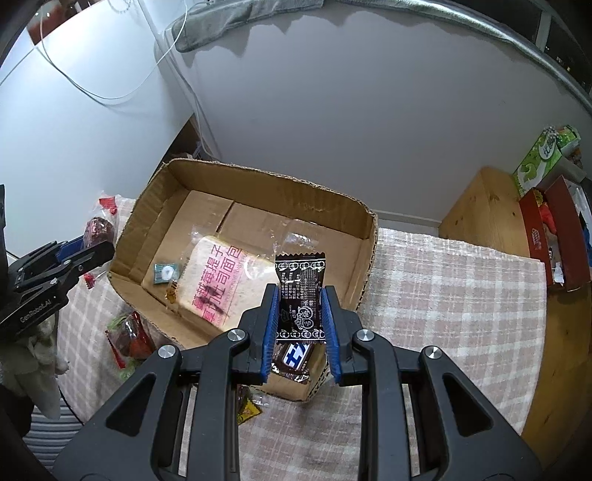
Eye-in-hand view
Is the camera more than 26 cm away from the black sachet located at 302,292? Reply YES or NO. NO
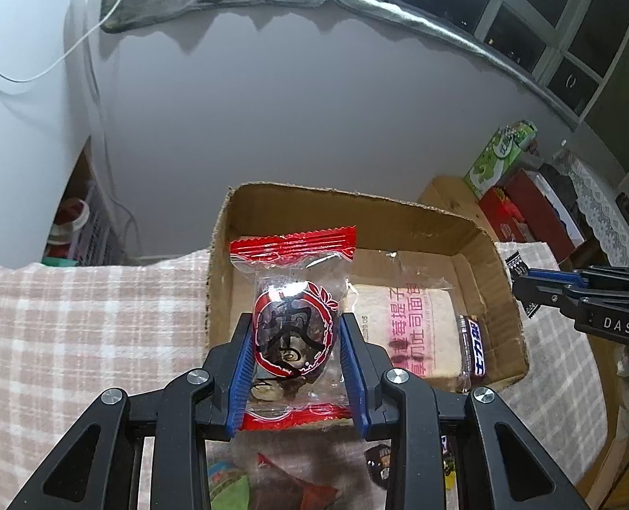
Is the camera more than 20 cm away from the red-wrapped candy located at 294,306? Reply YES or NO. NO
